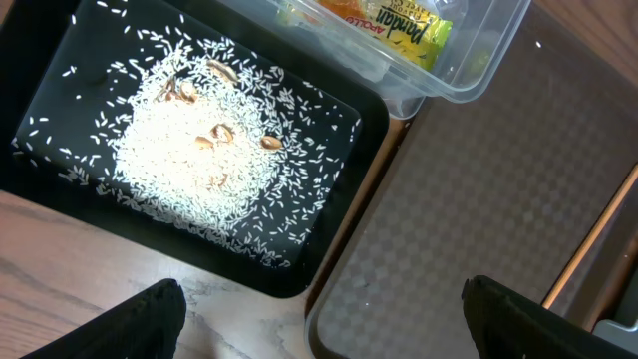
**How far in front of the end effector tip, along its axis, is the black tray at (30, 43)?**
7.2 inches

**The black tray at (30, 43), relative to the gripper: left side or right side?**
left

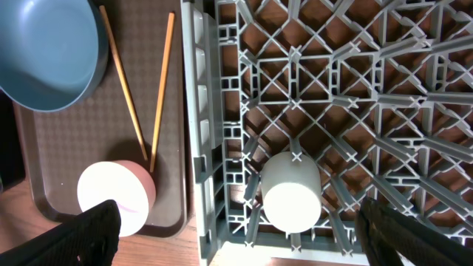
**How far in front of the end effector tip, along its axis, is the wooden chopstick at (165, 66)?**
11.3 inches

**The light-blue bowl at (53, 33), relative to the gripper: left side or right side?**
left

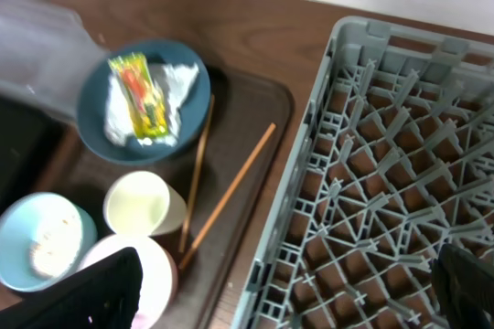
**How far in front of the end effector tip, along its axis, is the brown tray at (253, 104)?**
15.3 inches

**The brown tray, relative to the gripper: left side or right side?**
left

